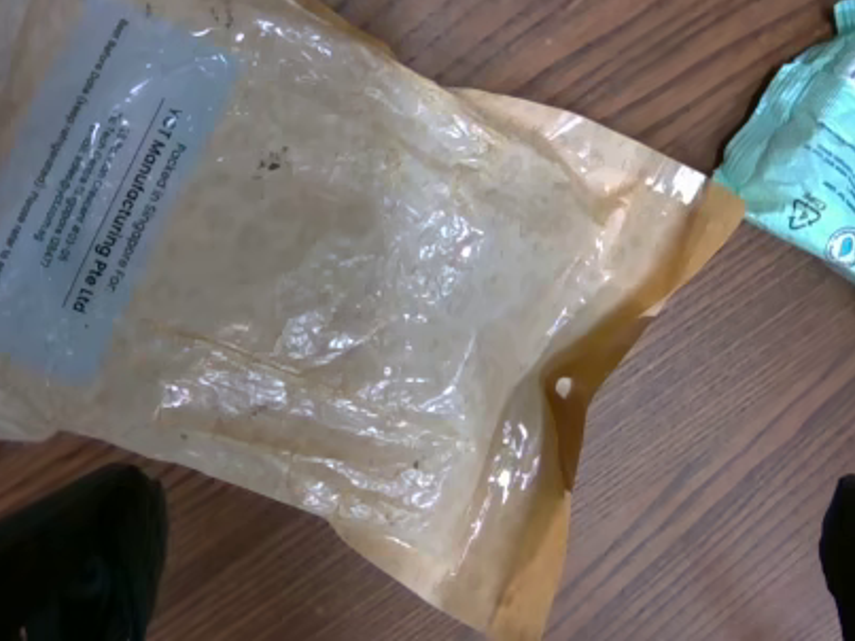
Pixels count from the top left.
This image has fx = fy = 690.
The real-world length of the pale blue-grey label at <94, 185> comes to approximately 78 mm.
